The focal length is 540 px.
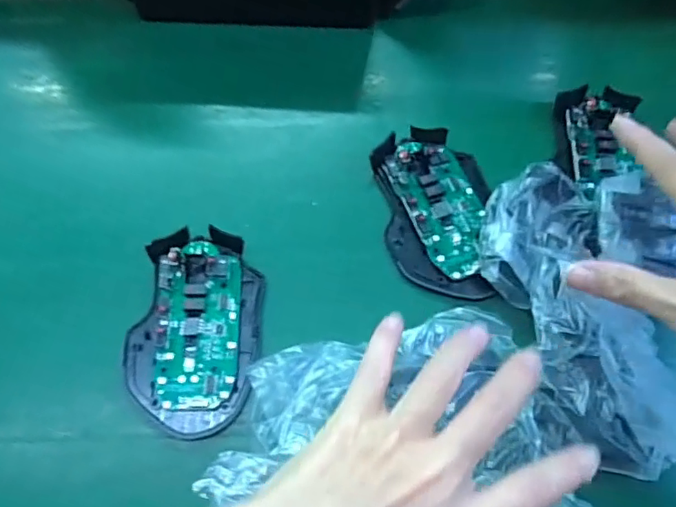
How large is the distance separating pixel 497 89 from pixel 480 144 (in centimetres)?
5.2

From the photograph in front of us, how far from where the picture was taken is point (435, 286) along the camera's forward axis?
0.331 metres

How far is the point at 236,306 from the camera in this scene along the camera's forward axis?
0.312 metres

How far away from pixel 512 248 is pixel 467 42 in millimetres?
268

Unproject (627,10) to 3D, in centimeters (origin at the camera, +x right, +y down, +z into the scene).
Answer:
(24.1, -20.3, 46.9)

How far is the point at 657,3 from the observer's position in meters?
0.458

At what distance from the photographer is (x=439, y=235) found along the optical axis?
0.336m

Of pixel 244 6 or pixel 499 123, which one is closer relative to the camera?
pixel 244 6

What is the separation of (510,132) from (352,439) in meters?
0.409

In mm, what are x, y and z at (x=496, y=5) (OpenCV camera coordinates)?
(137, -216, 482)

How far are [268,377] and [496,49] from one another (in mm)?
383

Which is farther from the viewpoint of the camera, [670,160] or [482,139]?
[482,139]

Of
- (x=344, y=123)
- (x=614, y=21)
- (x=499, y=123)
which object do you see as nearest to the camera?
(x=344, y=123)

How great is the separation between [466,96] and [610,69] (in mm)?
123

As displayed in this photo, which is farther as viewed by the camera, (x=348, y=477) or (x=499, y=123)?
(x=499, y=123)

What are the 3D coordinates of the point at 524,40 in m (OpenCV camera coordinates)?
(0.166, -0.191, 0.499)

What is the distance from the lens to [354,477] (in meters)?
0.196

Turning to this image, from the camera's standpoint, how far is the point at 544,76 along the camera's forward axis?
20.05 inches

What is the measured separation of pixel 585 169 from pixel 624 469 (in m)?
0.178

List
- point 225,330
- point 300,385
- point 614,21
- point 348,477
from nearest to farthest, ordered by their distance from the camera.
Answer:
point 348,477, point 300,385, point 225,330, point 614,21

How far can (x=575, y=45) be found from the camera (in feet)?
1.627

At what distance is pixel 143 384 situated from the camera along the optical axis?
11.54 inches

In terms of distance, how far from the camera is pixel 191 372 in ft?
0.964
